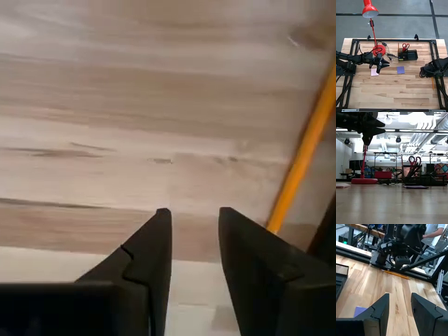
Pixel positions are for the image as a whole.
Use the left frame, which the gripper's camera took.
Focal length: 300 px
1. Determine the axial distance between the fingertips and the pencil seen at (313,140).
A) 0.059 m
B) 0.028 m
A
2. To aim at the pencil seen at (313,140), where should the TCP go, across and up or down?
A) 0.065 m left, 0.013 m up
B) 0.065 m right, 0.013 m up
B
